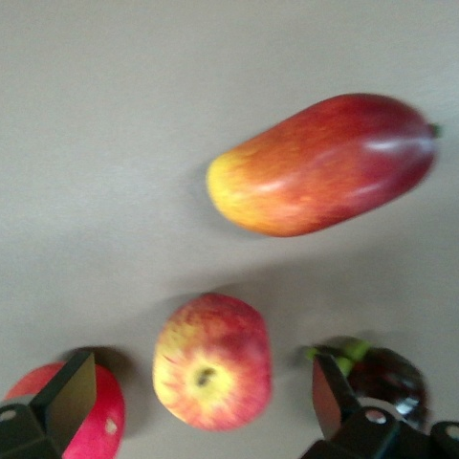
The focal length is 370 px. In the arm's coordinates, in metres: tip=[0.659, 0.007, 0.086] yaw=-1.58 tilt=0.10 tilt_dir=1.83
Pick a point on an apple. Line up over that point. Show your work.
Apple: pixel (211, 354)
Going straight down, the gripper lands at: (212, 346)
Error right in the image ≈ 0.000 m
Error up in the image ≈ -0.004 m
Image right, in the arm's axes = (cos(yaw), sin(yaw)) = (cos(-1.58), sin(-1.58)) = (-0.009, -1.000)
Image up, in the arm's axes = (-sin(yaw), cos(yaw)) = (1.000, -0.009)
Move = error right * image right + error up * image up = 0.000 * (-0.009, -1.000) + (-0.004) * (1.000, -0.009) = (-0.004, 0.000) m
New position = tip + move = (0.659, 0.007) + (-0.004, 0.000) = (0.655, 0.007) m
Length of the move = sqrt((-0.004)^2 + 0.000^2) = 0.004 m
Already lined up (within 0.02 m)? 0.004 < 0.02, so yes
